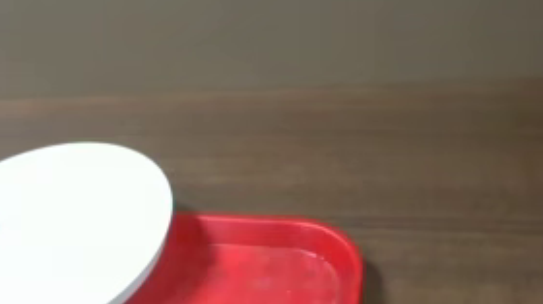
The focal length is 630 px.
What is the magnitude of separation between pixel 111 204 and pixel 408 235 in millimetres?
206

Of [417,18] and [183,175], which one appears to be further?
[417,18]

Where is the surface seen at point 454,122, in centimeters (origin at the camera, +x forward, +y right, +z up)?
(53.9, 15.6, 2.6)

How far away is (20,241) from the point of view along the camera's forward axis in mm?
435

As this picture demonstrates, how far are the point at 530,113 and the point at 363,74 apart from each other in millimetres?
160

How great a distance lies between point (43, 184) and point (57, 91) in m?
0.24

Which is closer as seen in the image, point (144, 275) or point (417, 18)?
point (144, 275)

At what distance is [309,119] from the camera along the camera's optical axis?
572 mm

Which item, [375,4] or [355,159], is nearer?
[355,159]

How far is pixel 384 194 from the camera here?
458mm

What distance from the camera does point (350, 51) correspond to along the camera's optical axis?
2.000 feet

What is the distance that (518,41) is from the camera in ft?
1.90

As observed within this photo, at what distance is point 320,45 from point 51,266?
328mm

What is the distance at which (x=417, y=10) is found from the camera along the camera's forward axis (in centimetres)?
57.8

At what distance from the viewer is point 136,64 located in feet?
2.14

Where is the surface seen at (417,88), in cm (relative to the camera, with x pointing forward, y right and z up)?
(60.4, 14.0, 6.2)

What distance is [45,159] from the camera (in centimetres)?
47.4

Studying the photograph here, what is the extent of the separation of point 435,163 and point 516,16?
184 millimetres

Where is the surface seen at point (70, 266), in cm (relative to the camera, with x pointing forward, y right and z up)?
(41.2, -13.0, -7.3)

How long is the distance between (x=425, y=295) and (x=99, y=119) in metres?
0.38

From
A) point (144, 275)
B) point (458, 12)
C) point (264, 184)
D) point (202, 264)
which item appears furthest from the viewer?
point (458, 12)

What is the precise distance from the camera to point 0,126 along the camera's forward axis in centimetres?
63.4

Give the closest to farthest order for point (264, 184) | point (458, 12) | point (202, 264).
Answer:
point (202, 264)
point (264, 184)
point (458, 12)
